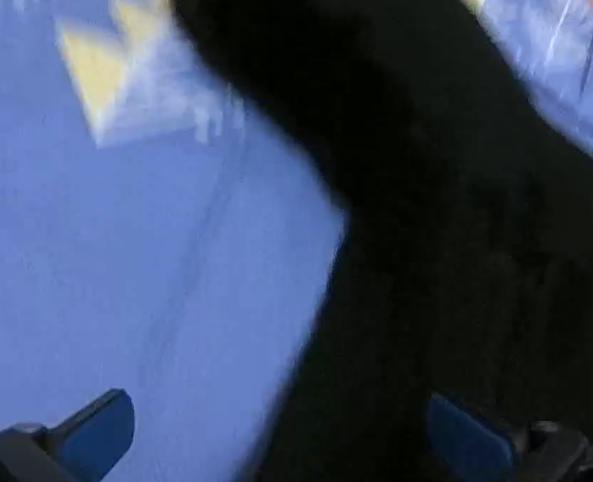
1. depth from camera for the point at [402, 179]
Approximately 22.2 cm.
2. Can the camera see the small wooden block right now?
no
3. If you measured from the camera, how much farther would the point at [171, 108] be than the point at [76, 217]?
The point at [171, 108] is 4.7 cm farther back.
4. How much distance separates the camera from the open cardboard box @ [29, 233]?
There isn't an open cardboard box in this view.
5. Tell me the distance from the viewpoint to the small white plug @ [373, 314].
I don't see any small white plug in this image.
